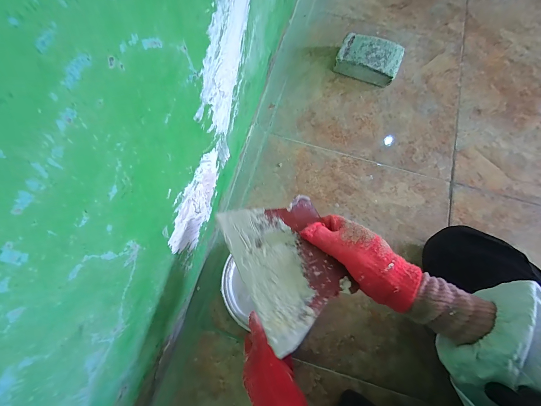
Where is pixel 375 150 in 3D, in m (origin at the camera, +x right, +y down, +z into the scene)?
(0.227, -0.114, 0.575)

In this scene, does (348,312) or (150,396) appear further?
(348,312)

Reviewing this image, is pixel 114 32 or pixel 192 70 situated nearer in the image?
pixel 114 32

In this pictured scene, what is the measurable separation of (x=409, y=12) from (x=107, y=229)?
894mm

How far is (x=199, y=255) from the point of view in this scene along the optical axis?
438mm

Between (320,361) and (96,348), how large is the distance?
0.347m

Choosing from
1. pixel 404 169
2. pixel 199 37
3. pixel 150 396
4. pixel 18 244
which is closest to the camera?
pixel 18 244

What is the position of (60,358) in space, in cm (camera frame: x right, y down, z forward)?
(-14.6, 10.8, 18.5)

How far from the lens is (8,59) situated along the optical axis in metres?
0.107

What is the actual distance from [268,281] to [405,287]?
0.149 metres

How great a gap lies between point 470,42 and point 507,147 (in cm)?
31.2

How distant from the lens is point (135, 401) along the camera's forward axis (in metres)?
0.337

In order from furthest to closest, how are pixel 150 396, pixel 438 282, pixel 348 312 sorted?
pixel 348 312 → pixel 150 396 → pixel 438 282

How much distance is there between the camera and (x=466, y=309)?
10.82 inches

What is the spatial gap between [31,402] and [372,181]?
55.4 centimetres

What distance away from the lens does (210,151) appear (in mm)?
361

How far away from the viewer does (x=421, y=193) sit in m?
0.545

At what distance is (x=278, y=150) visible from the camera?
1.868 feet

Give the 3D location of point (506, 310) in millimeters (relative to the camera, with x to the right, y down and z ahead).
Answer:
(238, 108, 268)

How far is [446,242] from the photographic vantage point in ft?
1.428

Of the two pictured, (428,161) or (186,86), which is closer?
(186,86)

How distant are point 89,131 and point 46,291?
98mm

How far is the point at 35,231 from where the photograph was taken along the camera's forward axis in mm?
140
